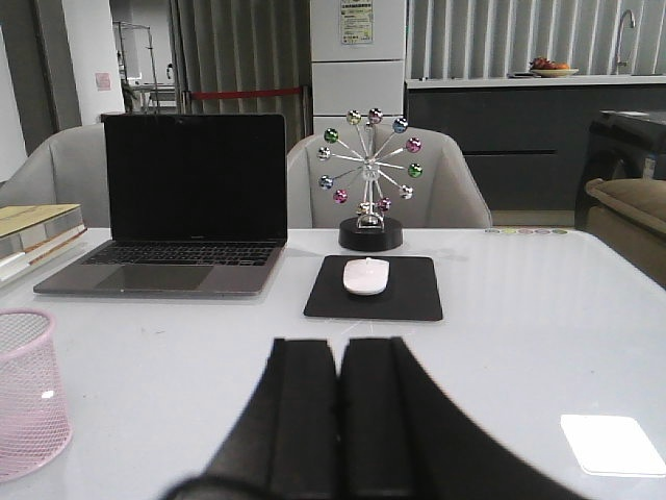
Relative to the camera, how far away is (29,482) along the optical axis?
0.368 m

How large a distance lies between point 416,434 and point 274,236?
790 millimetres

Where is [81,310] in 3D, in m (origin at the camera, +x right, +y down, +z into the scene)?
(-0.306, 0.090, 0.637)

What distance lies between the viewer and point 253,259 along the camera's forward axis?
0.772 metres

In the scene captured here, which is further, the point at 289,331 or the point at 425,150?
the point at 425,150

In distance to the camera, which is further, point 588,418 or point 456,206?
point 456,206

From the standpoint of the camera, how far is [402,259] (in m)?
0.782

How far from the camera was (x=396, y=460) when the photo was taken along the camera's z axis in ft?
0.273

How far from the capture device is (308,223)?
1.097 m

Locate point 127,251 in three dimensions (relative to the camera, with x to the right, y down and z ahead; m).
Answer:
(-0.322, 0.021, 0.820)

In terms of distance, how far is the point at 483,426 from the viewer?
0.418 m

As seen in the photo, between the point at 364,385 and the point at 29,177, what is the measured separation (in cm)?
134.2

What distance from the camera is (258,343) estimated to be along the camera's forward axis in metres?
0.550

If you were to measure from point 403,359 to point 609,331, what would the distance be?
1.785ft

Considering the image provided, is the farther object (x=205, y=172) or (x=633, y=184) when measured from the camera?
(x=633, y=184)

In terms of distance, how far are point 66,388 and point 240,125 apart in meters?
0.495

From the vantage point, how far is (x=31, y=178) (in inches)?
48.25

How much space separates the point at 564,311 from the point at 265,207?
479mm

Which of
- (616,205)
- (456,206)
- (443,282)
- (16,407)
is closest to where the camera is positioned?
(16,407)

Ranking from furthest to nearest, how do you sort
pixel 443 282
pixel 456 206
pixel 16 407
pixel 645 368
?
pixel 456 206, pixel 443 282, pixel 645 368, pixel 16 407

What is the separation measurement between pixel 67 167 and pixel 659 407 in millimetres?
1282

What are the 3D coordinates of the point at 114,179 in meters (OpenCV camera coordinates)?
(-0.363, -0.099, 0.873)

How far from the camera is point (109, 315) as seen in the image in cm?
62.3
